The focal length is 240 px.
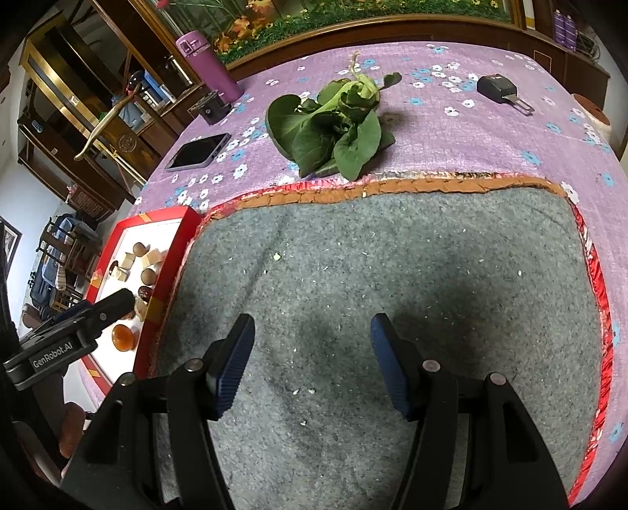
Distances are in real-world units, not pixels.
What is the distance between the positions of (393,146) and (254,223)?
0.154 metres

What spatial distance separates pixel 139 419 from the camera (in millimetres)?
48

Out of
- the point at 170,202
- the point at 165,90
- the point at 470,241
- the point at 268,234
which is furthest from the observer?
the point at 165,90

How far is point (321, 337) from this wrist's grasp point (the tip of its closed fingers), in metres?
0.031

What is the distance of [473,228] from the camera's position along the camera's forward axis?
5.70 inches

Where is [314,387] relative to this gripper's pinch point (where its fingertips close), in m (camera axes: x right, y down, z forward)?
(0.001, 0.047, 0.012)

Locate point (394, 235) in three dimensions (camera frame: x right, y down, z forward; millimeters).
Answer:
(59, -16, 166)

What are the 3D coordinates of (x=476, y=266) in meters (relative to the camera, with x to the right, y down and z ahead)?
(0.111, 0.005, 0.134)

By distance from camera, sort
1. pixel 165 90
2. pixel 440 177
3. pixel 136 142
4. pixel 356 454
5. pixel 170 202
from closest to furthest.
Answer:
pixel 356 454 → pixel 440 177 → pixel 170 202 → pixel 136 142 → pixel 165 90

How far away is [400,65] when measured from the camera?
29.4 cm

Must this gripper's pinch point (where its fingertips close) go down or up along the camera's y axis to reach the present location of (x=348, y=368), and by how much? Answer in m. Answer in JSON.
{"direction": "down", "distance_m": 0.032}

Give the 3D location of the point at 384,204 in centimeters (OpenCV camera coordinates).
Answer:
(5.6, -4.2, 17.8)

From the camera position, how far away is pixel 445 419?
4.9 centimetres

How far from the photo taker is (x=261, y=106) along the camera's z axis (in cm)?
37.8

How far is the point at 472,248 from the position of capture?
0.460 ft

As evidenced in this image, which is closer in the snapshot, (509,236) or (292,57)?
(509,236)

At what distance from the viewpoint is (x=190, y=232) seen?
0.830ft

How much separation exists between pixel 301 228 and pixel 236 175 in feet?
0.498

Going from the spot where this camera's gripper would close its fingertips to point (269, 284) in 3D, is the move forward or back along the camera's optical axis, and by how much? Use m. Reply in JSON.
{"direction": "forward", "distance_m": 0.059}

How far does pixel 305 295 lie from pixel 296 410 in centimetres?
8.2

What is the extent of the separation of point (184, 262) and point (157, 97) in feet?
5.875

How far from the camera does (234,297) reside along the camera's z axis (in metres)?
0.195

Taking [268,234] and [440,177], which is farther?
[268,234]

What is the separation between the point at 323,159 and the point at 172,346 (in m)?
0.230

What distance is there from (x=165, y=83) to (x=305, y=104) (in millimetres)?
1523

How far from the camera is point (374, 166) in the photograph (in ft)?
0.657

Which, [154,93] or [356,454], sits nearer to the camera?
[356,454]
